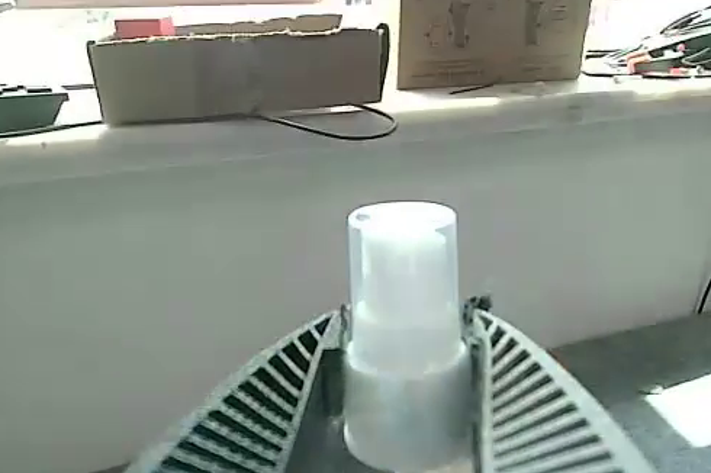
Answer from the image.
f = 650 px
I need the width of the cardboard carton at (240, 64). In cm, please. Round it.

Best guess: 5 centimetres.

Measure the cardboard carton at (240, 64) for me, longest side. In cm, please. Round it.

About 18 centimetres, I think.

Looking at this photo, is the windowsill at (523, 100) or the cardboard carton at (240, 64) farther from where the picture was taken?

Probably the windowsill.

